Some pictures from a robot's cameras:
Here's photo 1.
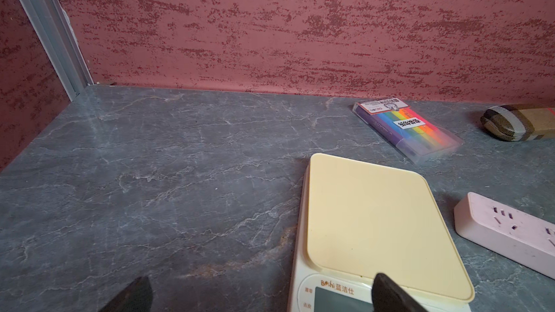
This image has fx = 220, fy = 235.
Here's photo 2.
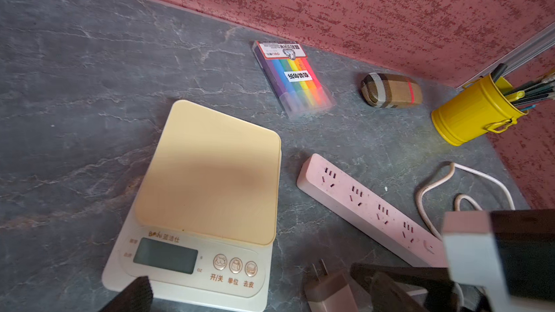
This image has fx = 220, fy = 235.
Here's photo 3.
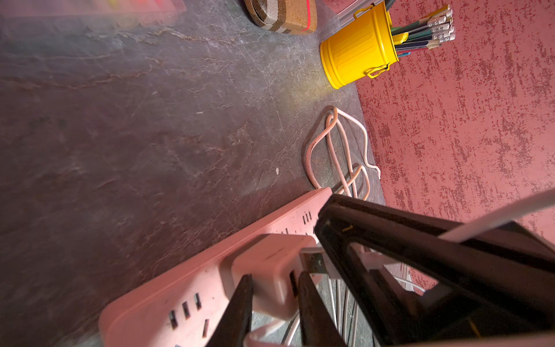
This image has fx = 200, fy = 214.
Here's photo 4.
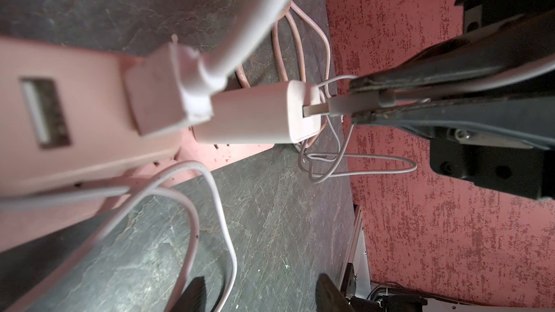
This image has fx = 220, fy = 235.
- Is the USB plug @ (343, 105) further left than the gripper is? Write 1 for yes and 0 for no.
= 0
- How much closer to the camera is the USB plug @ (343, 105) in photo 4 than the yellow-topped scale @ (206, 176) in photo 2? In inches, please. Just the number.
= 4.6
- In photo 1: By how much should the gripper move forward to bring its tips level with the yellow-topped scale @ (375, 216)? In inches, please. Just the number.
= 3.8
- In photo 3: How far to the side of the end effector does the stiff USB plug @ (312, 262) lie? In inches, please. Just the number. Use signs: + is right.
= 0.7
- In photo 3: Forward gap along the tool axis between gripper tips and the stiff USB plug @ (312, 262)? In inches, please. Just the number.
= 0.3
